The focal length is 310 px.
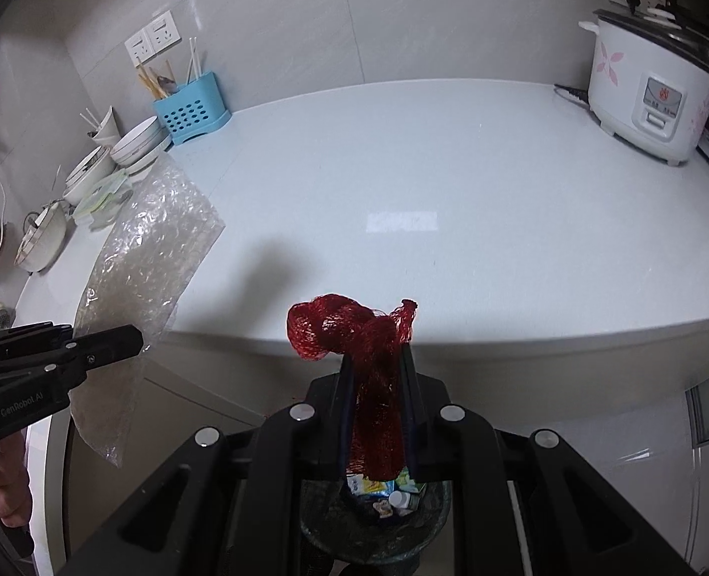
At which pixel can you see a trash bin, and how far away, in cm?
(423, 528), 40.0 cm

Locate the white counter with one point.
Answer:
(448, 203)

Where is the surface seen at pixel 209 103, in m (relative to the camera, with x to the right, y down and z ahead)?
(-0.327, -0.395, 0.531)

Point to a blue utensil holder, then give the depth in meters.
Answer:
(192, 115), 0.546 meters

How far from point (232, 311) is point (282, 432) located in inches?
9.07

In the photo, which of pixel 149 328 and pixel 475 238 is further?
pixel 475 238

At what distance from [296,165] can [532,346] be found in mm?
361

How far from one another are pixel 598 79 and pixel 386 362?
21.54 inches

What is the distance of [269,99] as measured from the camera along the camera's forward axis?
58.6 cm

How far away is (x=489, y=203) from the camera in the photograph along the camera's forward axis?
288 millimetres

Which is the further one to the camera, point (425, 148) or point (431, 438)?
point (425, 148)

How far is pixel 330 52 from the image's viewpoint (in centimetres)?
48.4

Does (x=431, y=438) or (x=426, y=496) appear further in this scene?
(x=426, y=496)

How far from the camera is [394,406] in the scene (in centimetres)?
10.7

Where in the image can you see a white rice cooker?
(648, 93)

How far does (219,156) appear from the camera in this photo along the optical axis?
19.11 inches

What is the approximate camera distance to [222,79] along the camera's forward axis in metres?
0.54

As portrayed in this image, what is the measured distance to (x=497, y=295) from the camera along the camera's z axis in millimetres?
232

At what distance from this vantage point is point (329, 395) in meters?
0.09

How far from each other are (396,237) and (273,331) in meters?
0.14

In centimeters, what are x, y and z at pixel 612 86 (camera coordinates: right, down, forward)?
(37.7, -30.2, 25.9)
